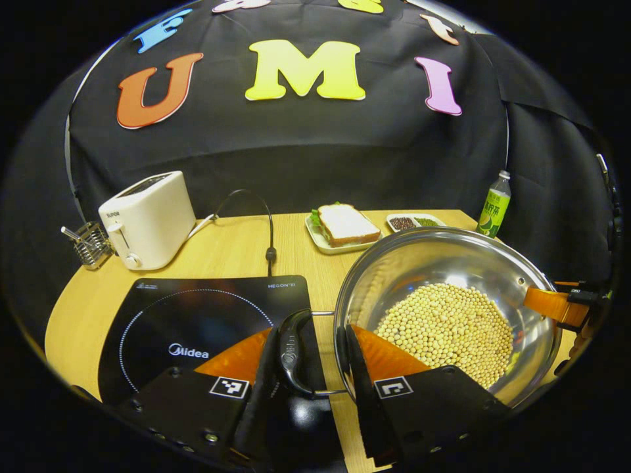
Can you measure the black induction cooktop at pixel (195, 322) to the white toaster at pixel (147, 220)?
22.1 cm.
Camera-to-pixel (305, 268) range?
33.7 cm.
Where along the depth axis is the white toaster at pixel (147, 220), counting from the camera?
26.7 cm.
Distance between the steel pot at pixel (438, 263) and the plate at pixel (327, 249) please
19.0 cm.
